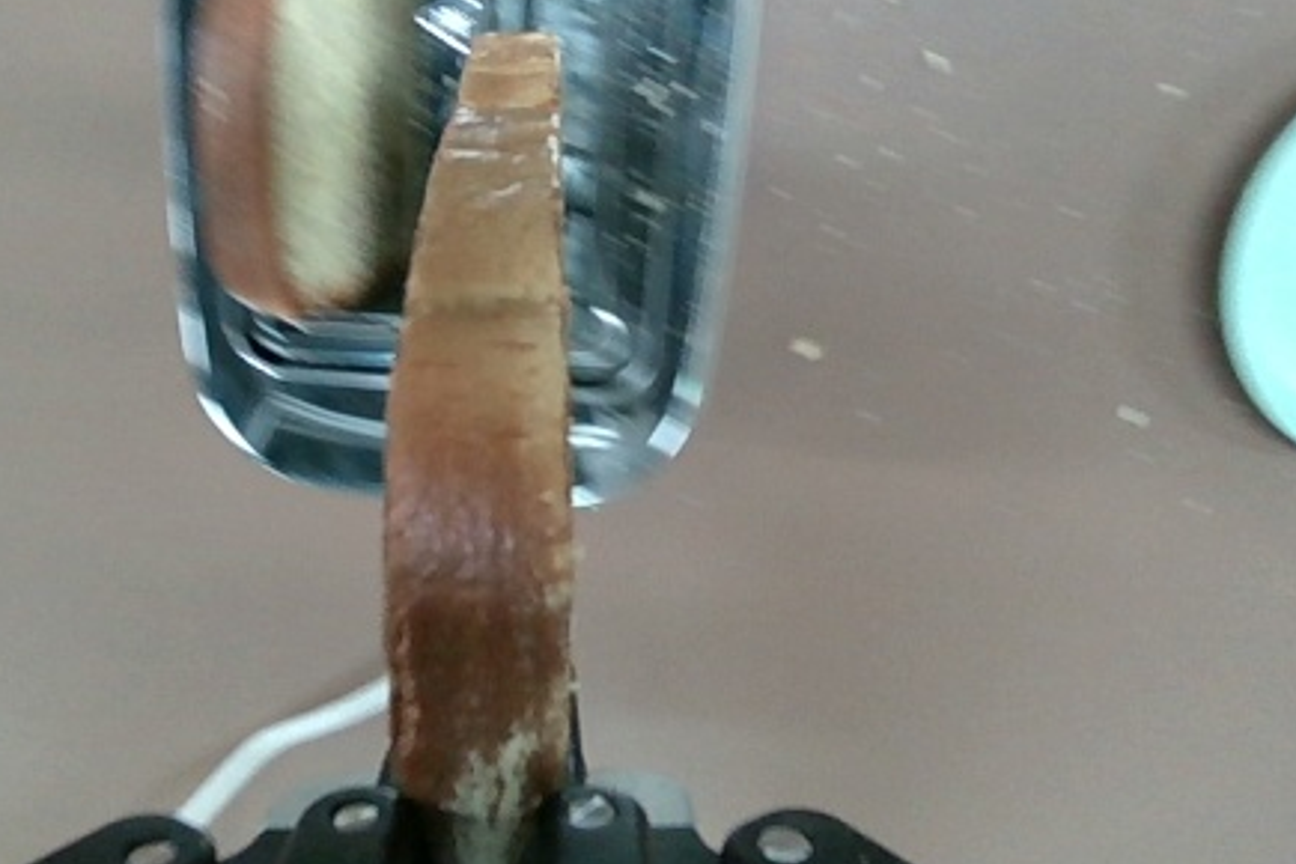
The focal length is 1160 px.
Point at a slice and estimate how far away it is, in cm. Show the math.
Location: (487, 454)
Endpoints: (385, 510), (570, 510)
Span in the image = 570 - 385 = 185 px
Physical span ≈ 1.8 cm
Depth = focal length · physical span / span in the image = 1160 · 1.8 / 185 = 11.3 cm
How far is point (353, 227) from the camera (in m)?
0.312
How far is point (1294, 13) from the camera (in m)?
0.461
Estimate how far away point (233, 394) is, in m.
0.331
